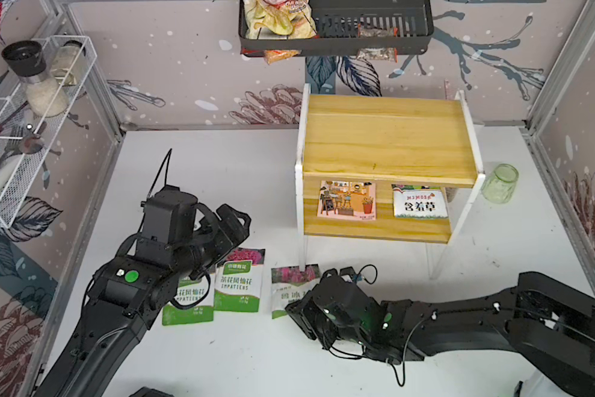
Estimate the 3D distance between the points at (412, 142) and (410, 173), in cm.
7.7
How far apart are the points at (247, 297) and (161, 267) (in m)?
0.39
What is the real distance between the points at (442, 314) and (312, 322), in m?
0.25
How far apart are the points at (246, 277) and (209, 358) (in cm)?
17.1
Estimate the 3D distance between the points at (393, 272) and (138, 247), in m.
0.50
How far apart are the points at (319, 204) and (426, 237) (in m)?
0.21
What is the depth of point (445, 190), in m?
0.89
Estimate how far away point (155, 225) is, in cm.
55.5
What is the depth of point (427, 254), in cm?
97.7
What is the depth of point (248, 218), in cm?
74.9
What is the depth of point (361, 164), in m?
0.72
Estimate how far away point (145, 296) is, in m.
0.50
